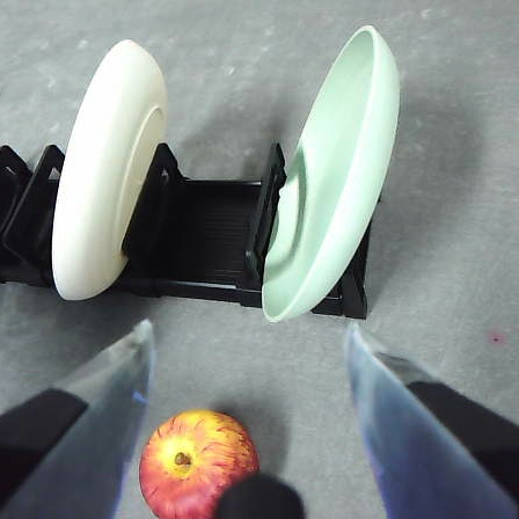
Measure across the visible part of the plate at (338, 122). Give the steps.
Actual size ≈ 16.5 cm
Edges: (282, 318), (385, 43)
Size in pixels = sqrt((385 - 282)^2 + (318 - 43)^2) = 294 px
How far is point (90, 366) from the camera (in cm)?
10.4
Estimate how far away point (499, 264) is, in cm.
38.6
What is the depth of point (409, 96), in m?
0.49
